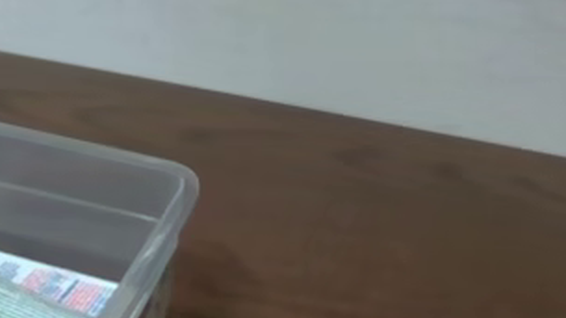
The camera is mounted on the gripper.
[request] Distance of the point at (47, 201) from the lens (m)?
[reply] Depth: 0.31 meters.
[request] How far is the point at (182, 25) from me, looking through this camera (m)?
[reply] Estimated at 0.60 meters.
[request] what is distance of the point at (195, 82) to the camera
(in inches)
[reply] Somewhere near 25 inches.
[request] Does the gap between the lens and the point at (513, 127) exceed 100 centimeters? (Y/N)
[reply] N
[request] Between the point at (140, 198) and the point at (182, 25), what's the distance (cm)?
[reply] They're about 34 centimeters apart.
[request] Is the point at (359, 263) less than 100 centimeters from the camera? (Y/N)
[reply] Y
